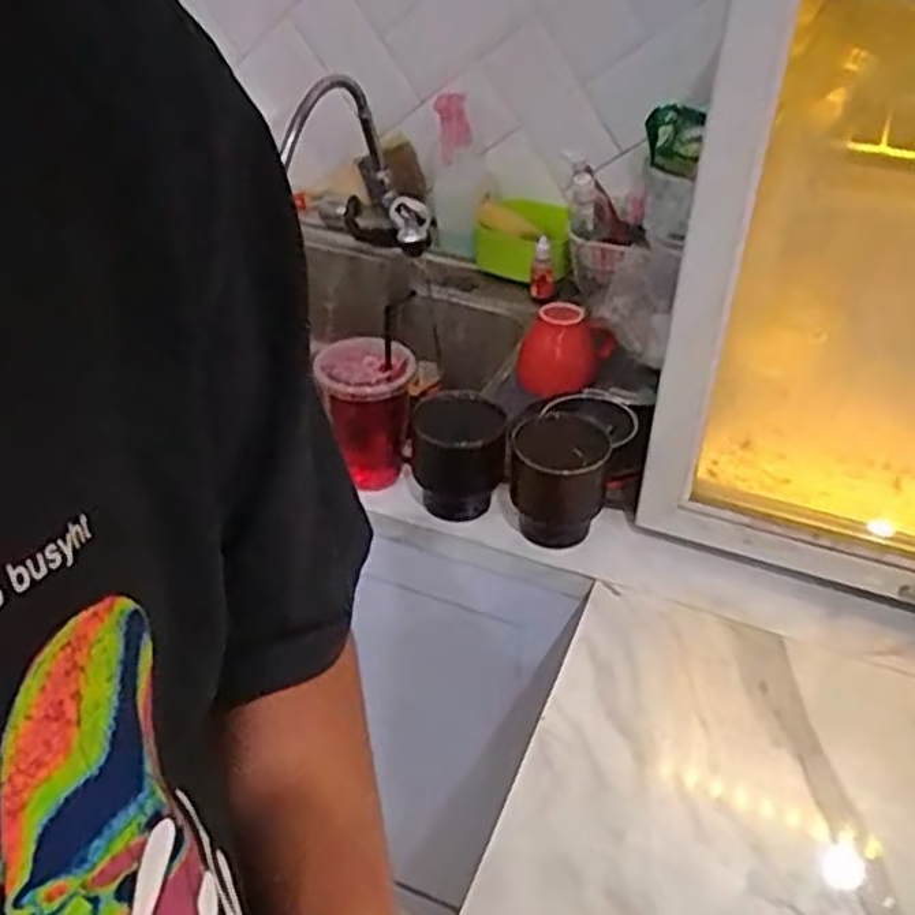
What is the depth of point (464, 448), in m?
0.770
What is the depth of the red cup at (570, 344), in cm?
95.0
